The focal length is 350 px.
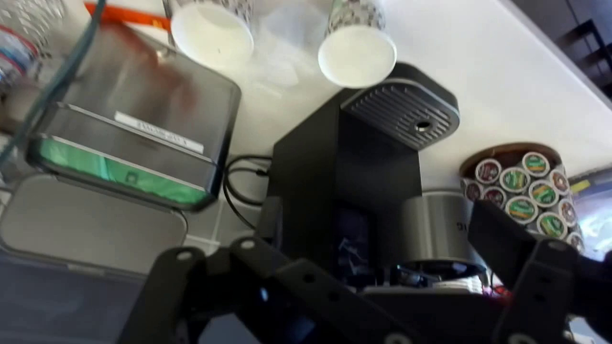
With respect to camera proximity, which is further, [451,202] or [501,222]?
[451,202]

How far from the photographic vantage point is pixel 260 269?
0.101 m

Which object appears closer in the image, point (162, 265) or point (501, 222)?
point (162, 265)

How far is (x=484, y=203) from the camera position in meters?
0.150

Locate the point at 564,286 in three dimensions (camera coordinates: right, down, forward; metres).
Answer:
(0.065, 0.029, 0.089)

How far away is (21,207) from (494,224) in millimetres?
664

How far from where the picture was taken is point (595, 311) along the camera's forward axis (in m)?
0.113

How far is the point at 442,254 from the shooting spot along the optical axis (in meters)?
0.446

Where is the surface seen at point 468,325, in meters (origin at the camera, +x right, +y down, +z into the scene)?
(0.038, 0.036, 0.084)

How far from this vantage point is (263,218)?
136 millimetres

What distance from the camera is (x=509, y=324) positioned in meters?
0.074

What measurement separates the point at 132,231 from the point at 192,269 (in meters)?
0.596

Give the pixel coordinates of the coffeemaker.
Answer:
(311, 166)

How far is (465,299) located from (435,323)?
14 millimetres

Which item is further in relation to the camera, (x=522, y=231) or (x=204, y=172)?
(x=204, y=172)

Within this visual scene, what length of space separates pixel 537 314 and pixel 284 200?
55.7 centimetres

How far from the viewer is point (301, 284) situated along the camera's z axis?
89 mm

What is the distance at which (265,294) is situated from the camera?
97mm
